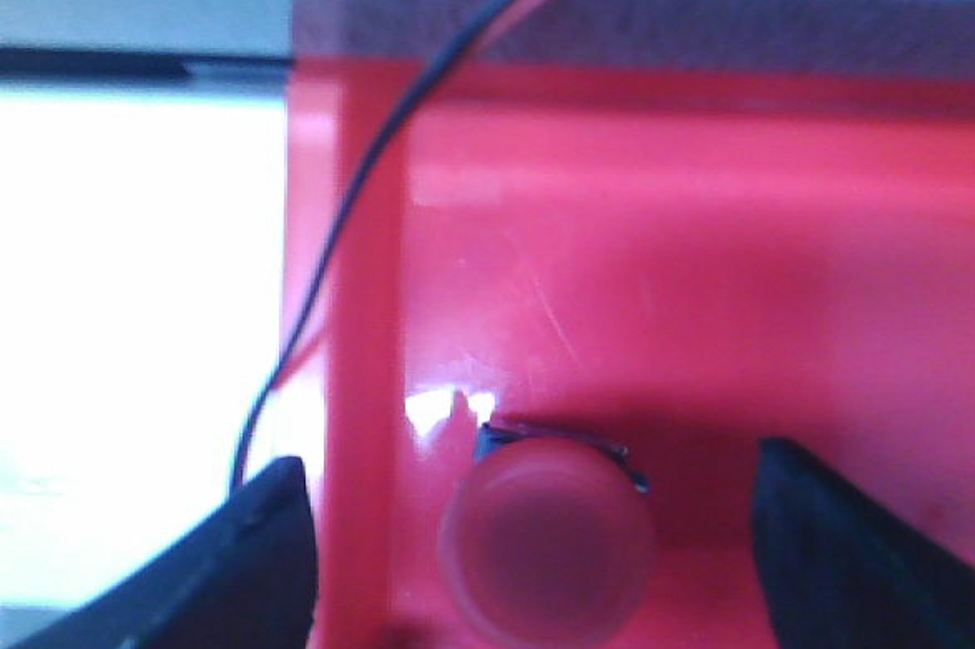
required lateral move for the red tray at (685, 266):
Right
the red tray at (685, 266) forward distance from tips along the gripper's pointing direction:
0.095 m
